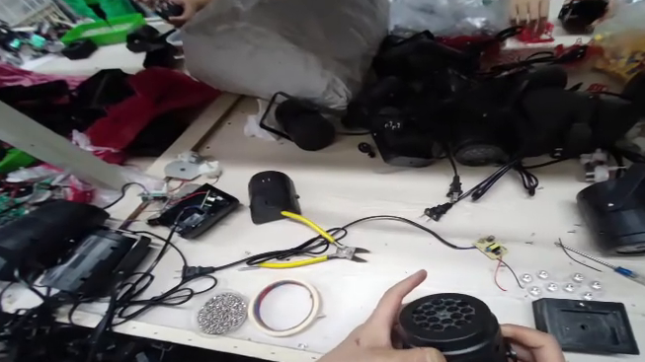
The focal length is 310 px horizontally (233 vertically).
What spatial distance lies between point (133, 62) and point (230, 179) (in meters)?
0.758

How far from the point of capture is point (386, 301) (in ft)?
0.842

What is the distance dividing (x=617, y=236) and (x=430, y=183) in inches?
9.93

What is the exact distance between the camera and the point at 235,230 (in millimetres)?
497

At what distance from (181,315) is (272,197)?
0.803 ft

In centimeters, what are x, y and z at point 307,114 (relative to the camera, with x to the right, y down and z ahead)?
(-2.0, -15.1, 59.0)

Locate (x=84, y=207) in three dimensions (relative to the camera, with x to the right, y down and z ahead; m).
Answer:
(-0.333, 0.056, 0.488)

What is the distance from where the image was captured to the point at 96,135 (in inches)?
24.86

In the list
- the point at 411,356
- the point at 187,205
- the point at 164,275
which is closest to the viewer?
the point at 411,356

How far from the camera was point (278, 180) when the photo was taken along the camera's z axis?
20.52 inches

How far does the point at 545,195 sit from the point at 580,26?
2.120 ft

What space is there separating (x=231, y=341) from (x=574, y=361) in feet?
1.290

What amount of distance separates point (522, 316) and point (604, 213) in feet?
0.625

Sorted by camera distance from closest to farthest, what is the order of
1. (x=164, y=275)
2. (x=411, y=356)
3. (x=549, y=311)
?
(x=411, y=356) → (x=549, y=311) → (x=164, y=275)

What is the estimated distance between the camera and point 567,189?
404 mm

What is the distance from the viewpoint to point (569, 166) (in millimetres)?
426

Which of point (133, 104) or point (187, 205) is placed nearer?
point (187, 205)

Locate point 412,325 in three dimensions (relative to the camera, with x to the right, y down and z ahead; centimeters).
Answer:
(6.7, 14.3, 20.2)

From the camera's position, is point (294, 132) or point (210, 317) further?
point (294, 132)

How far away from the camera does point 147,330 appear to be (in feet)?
1.318

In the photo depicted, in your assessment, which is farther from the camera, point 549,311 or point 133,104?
point 133,104

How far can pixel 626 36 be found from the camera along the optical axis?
58.2 centimetres

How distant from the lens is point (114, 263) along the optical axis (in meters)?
0.454
